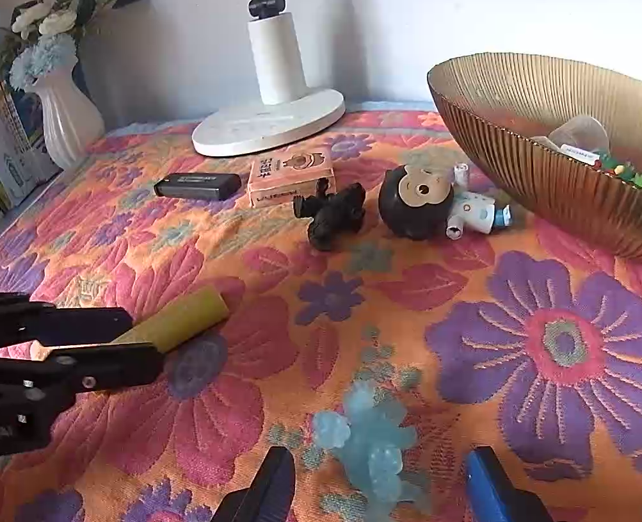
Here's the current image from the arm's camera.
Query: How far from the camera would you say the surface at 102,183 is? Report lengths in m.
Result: 0.377 metres
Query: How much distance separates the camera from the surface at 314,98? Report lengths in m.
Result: 0.395 metres
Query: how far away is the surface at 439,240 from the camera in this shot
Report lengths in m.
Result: 0.205 metres
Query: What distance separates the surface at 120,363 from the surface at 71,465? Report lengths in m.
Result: 0.059 metres
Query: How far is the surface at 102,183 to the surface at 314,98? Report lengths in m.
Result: 0.238 metres
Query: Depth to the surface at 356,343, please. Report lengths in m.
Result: 0.161 metres
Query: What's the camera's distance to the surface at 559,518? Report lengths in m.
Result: 0.088 metres
